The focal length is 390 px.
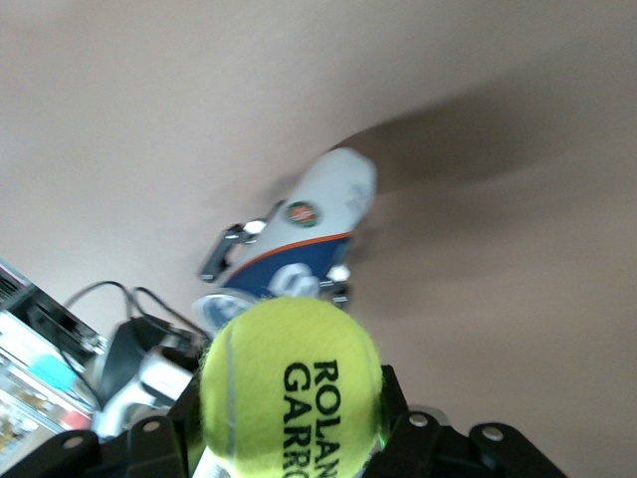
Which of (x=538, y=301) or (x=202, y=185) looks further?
(x=202, y=185)

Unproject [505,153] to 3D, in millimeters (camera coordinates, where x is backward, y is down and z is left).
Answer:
(-332, -75, -160)

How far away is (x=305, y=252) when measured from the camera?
0.287 m

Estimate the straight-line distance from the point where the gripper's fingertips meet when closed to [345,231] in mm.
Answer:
183

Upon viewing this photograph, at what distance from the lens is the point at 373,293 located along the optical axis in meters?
0.537

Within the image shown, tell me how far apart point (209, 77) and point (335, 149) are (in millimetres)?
150

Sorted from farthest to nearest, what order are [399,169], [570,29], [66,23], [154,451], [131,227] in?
[131,227]
[66,23]
[399,169]
[570,29]
[154,451]

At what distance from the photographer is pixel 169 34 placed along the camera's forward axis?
381 millimetres

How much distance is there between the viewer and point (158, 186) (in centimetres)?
54.8

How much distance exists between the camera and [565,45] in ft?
0.867

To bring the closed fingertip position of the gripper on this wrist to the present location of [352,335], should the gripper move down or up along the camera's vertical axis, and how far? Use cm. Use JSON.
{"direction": "up", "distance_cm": 2.5}

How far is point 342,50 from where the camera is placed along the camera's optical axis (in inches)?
13.04

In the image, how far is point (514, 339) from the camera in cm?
48.1

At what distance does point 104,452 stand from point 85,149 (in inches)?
22.46

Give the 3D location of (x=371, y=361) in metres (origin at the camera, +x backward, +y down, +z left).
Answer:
(-0.140, 0.044, -0.018)

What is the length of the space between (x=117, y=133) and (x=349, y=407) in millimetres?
511

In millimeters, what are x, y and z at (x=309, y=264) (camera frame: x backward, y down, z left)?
(-285, 18, 9)

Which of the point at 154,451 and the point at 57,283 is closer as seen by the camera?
the point at 154,451

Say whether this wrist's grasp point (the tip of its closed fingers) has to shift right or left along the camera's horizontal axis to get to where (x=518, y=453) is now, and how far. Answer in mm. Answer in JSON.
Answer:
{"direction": "right", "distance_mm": 60}

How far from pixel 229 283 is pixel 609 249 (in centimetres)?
34.0

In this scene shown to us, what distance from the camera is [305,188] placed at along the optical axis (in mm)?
342

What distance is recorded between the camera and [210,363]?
0.438ft

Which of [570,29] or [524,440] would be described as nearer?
[524,440]

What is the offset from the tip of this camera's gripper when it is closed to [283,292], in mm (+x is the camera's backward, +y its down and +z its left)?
(-101, -24, 15)

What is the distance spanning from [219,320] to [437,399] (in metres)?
0.510

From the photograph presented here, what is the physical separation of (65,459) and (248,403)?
0.049 m

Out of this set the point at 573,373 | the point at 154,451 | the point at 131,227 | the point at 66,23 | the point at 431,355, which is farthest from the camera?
the point at 131,227
